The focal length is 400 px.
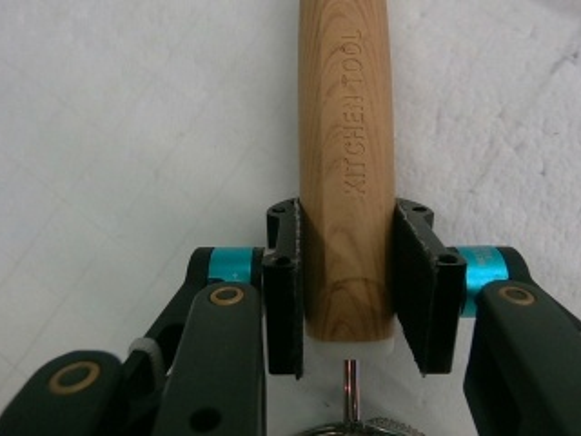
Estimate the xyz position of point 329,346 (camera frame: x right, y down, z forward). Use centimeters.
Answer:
(0.9, 2.8, 8.7)

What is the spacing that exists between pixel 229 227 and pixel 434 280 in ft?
0.214

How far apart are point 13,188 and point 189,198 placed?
0.058 meters

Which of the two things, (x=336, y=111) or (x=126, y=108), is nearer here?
(x=336, y=111)

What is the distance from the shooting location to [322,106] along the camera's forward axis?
9.1cm

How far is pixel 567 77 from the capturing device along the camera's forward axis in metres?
0.109

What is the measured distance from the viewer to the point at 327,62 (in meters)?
0.092

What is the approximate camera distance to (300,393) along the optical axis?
4.14 inches

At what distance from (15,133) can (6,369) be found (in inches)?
2.89

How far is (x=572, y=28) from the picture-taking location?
0.362 ft

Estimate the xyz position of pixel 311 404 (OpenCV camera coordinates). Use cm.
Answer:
(0.6, 4.9, 10.4)

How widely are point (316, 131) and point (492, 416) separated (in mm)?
65

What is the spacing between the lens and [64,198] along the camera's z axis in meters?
0.124

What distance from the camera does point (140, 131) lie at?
0.406ft

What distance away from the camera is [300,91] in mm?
97

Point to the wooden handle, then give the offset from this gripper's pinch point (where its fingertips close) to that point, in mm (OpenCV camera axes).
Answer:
[347, 171], offset (0, -17, -25)

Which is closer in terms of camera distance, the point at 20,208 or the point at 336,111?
the point at 336,111

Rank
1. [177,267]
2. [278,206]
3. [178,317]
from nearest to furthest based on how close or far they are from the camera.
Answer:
[178,317], [278,206], [177,267]
